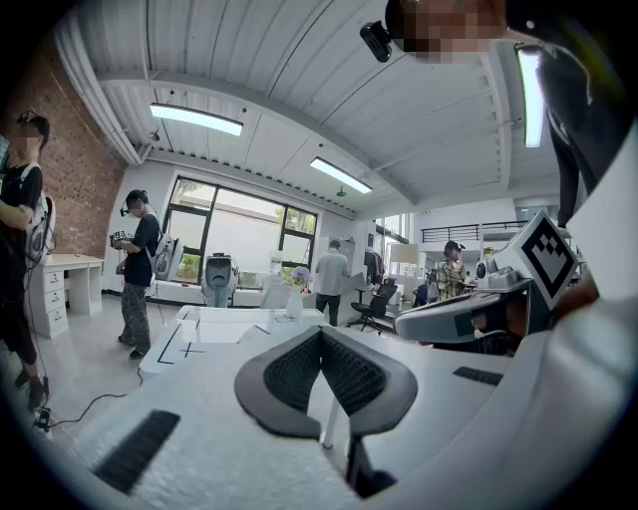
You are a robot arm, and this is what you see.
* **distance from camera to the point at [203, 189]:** 267 cm.
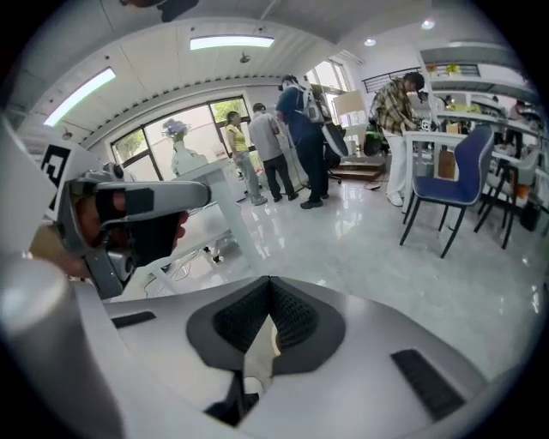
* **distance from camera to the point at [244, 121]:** 299 cm.
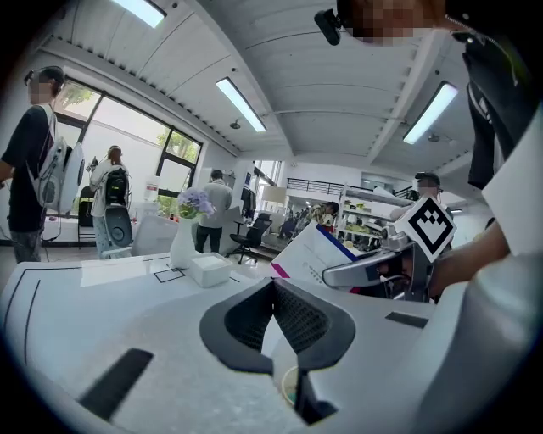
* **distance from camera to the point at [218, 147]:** 326 cm.
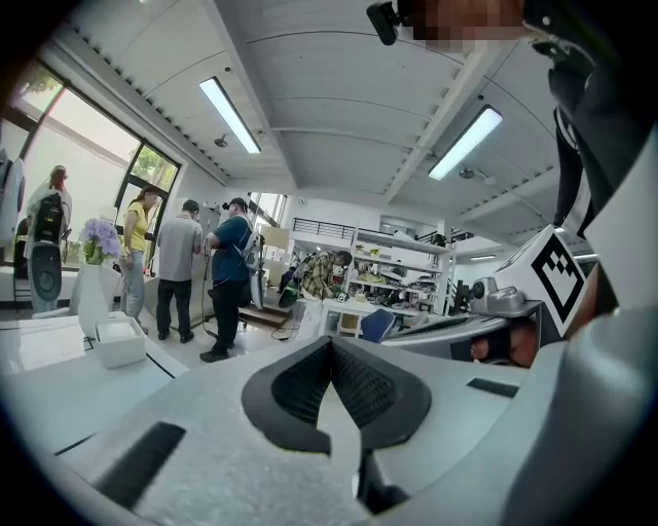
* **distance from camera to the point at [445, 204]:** 283 cm.
